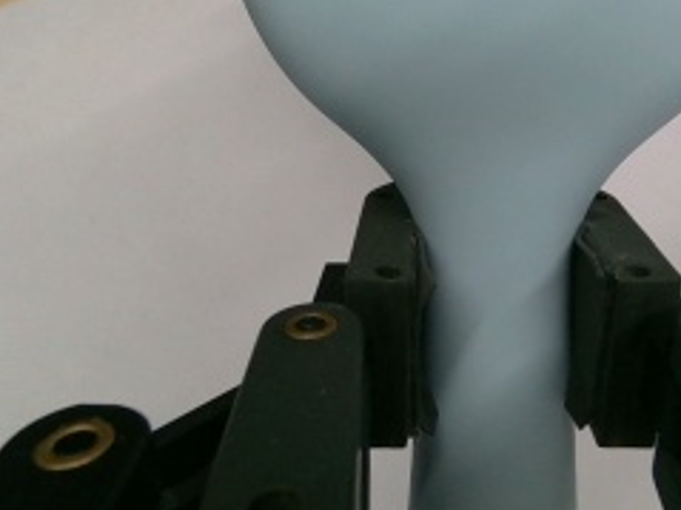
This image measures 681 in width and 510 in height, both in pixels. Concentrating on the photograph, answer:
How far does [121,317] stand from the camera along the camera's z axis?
261 millimetres

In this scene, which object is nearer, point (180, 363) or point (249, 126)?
point (180, 363)

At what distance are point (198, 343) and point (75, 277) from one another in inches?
2.32

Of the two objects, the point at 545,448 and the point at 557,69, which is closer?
the point at 557,69

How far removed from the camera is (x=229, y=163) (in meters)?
0.284

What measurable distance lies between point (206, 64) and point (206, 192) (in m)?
0.071

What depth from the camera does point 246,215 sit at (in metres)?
0.273

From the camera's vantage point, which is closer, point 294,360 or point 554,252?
point 294,360

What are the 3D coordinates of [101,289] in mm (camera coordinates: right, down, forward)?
(-93, 13, 266)

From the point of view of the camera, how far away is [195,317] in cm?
25.7

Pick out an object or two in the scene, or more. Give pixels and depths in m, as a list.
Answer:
- brush [497, 64]: 0.073 m

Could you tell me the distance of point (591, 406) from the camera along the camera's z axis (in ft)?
0.273

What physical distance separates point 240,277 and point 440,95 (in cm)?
19.4

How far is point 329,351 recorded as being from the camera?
7.0cm

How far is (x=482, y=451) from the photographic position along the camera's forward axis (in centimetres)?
9.1

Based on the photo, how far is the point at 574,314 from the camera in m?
0.091

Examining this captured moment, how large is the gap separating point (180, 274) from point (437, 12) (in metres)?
0.211

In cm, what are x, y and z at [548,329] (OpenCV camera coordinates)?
(3.2, 1.1, 9.1)
